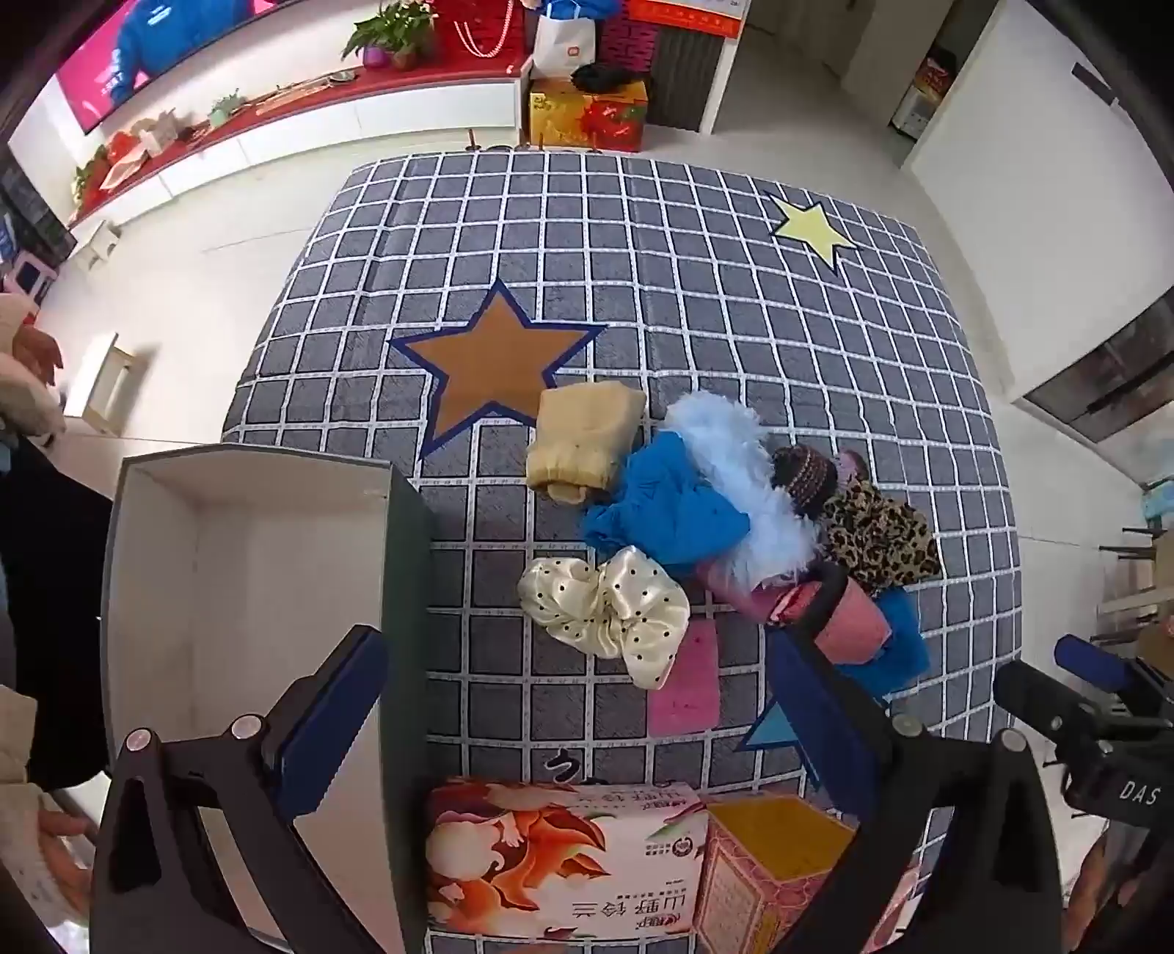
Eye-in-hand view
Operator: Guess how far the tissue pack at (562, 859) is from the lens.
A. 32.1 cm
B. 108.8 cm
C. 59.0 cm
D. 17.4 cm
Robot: D
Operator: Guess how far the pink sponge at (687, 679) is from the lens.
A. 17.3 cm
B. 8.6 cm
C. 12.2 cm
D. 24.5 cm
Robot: D
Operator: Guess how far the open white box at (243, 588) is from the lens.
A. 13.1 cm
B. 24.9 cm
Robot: B
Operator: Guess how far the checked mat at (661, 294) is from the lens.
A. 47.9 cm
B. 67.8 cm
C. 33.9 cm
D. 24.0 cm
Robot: C
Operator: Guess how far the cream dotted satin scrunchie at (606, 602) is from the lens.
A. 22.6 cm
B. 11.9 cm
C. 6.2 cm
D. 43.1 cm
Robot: A
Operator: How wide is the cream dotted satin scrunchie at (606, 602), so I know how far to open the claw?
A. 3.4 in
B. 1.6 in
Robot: A
